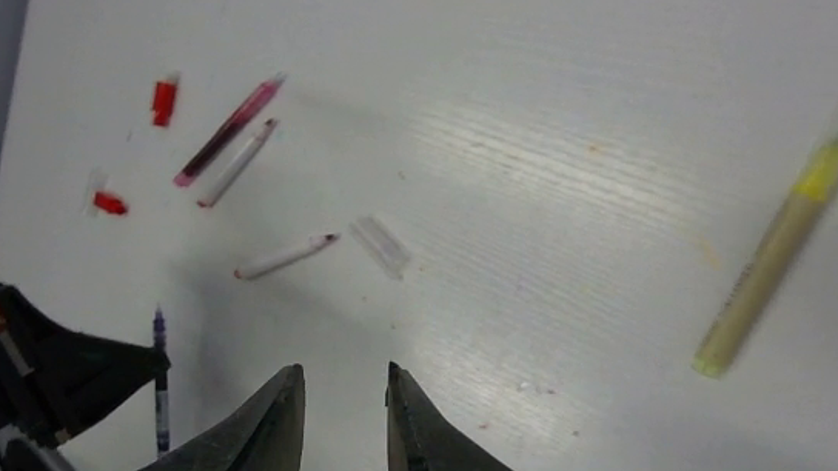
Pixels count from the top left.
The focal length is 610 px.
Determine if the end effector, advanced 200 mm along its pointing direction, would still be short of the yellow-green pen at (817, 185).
nope
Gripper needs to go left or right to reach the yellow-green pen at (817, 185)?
Confirmed: right.
